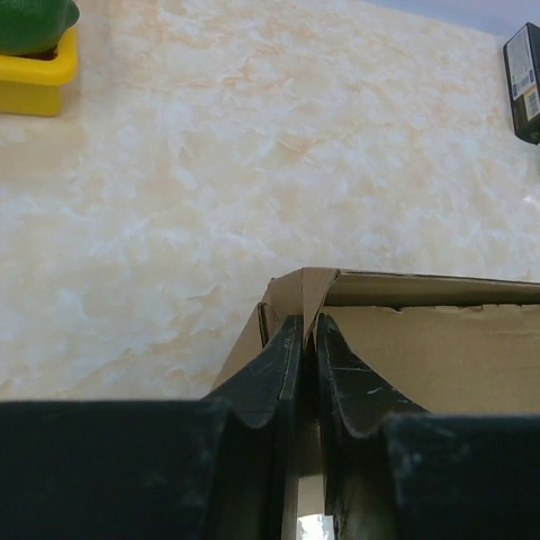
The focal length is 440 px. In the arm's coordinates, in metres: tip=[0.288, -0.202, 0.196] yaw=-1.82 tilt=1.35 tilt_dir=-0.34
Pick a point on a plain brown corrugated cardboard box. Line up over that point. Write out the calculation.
Plain brown corrugated cardboard box: pixel (462, 343)
Going straight down, the gripper lands at: (208, 407)
Offset right in the image ≈ 0.082 m
Offset up in the image ≈ 0.010 m
Image right, in the arm's axes = (cos(yaw), sin(yaw)) = (cos(-1.82), sin(-1.82)) = (-0.247, -0.969)
Image up, in the arm's axes = (-sin(yaw), cos(yaw)) = (0.969, -0.247)
Move = offset right × image right + offset up × image up = 0.082 × (-0.247, -0.969) + 0.010 × (0.969, -0.247) = (-0.011, -0.082) m
Goal = tip + move = (0.288, -0.202) + (-0.011, -0.082) = (0.277, -0.284) m
Length of the move = √((-0.011)² + (-0.082)²) = 0.083 m
Lined up already (within 0.02 m)? 0.083 ≥ 0.02, so no
